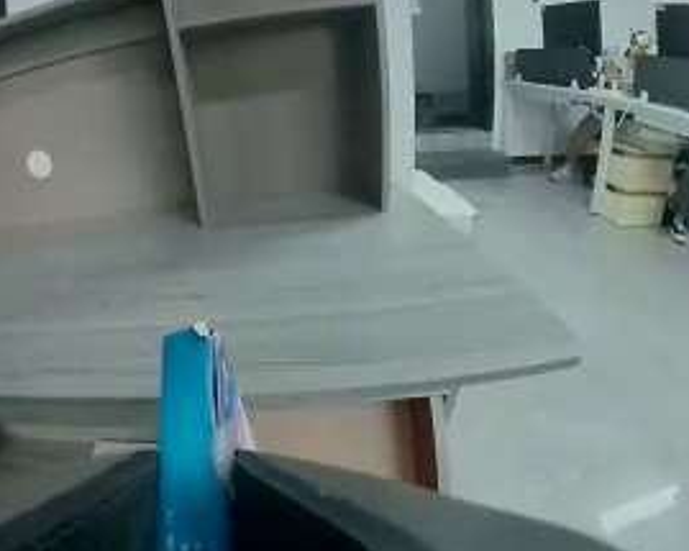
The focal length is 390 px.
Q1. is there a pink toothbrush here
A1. no

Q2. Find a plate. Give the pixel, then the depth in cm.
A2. plate not visible

Q3. How far off is the thin flat blue packet from whoever took this picture?
A3. 9.9 centimetres

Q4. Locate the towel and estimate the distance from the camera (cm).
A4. not in the image

